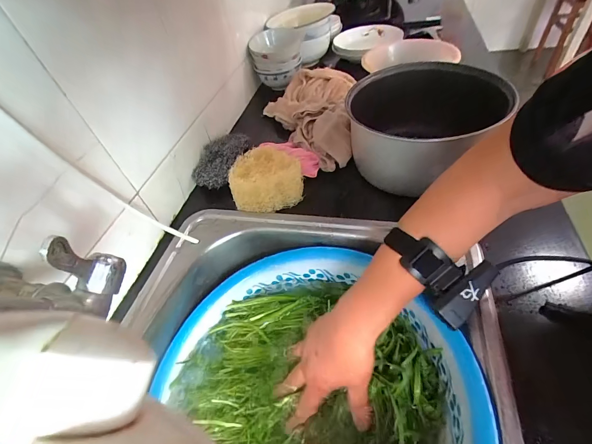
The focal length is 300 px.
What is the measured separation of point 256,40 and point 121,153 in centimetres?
78.6

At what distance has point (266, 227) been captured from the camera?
0.432 meters

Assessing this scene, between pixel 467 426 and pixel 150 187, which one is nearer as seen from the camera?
pixel 467 426

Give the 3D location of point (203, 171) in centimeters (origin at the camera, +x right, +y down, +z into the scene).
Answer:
(-15.6, -8.5, 50.0)

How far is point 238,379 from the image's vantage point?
1.259 feet

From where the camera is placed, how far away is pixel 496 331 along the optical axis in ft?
0.930

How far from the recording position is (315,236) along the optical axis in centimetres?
41.7

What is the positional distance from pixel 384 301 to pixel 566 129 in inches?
7.52

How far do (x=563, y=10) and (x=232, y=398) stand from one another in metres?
2.876

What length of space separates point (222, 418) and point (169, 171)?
341mm

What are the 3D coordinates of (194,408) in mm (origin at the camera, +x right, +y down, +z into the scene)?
(-121, 223, 355)

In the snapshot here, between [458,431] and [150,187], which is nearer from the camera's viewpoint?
[458,431]

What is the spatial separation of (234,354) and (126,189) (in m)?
0.259

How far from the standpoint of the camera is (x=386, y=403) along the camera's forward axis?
1.079 feet

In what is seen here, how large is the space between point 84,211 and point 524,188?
0.432 metres

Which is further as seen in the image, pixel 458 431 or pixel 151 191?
pixel 151 191

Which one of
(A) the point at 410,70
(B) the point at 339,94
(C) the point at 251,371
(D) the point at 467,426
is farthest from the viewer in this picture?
(B) the point at 339,94

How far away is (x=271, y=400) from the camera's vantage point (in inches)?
14.45

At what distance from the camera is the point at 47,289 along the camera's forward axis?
0.758ft

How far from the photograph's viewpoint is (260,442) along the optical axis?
0.334 metres

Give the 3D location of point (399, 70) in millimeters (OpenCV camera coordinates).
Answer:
(163, -238, 464)

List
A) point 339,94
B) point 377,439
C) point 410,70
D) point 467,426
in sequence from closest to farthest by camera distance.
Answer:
1. point 467,426
2. point 377,439
3. point 410,70
4. point 339,94

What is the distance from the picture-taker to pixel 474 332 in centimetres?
29.0
